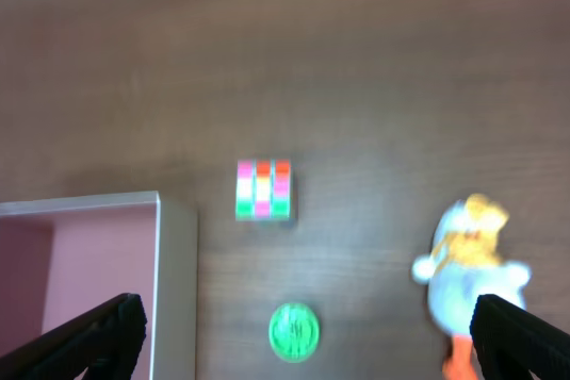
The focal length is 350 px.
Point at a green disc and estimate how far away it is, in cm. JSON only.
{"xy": [295, 328], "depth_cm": 34.2}
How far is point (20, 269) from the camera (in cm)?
36.8
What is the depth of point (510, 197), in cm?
37.0
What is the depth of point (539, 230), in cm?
35.8
